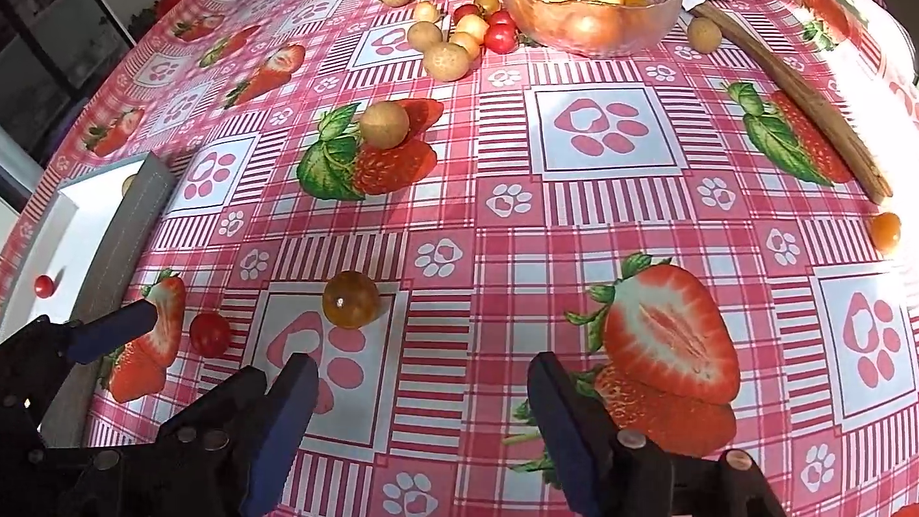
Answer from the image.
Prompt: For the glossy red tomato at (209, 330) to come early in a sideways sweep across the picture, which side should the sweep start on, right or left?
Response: left

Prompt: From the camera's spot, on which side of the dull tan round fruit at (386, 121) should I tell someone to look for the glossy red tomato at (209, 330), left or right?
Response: left

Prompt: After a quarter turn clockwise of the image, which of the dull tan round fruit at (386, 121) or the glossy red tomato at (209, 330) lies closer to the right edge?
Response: the dull tan round fruit

